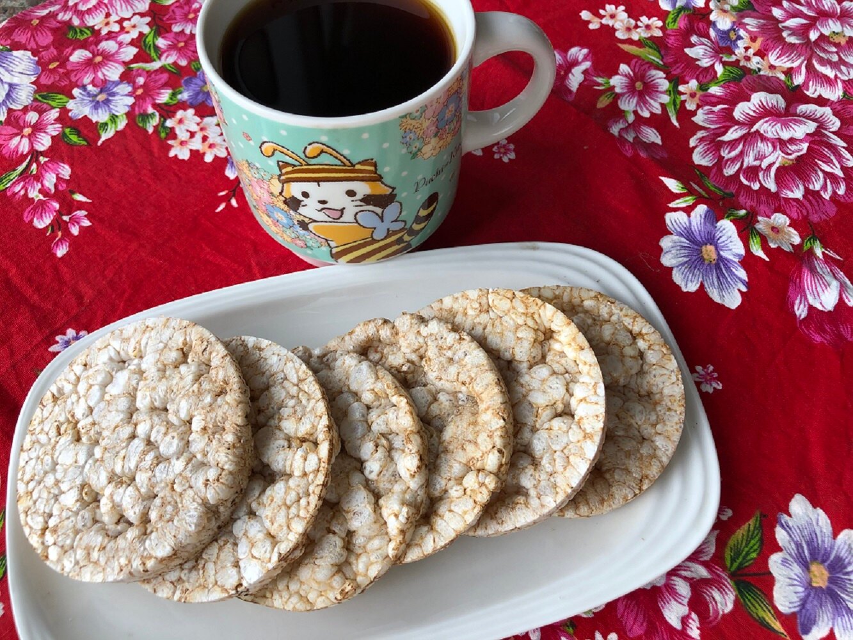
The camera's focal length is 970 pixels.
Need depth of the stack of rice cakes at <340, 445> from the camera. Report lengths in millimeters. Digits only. 343
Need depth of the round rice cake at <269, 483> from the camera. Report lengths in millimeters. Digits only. 336
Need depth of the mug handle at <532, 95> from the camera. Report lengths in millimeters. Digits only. 394
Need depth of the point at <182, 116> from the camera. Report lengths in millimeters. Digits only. 480
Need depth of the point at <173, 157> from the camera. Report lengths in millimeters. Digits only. 467
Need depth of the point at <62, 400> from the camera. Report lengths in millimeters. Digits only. 359
